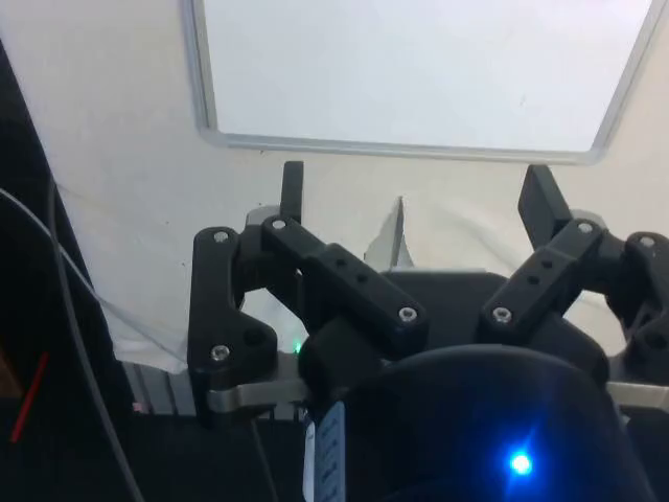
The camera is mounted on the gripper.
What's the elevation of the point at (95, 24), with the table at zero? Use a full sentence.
Measured up from the table, the point at (95, 24) is at 0.0 cm.
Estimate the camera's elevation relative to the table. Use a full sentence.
The lens's height over the table is 51.3 cm.
